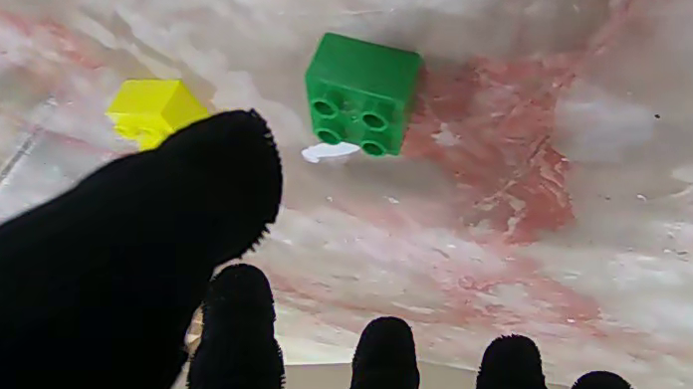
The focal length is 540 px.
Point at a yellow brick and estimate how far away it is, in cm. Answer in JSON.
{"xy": [155, 108], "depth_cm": 21.6}
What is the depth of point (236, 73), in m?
0.204
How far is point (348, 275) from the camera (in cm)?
36.5
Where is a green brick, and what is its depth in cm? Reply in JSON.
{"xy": [362, 74], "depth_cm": 16.7}
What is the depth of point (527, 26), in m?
0.147
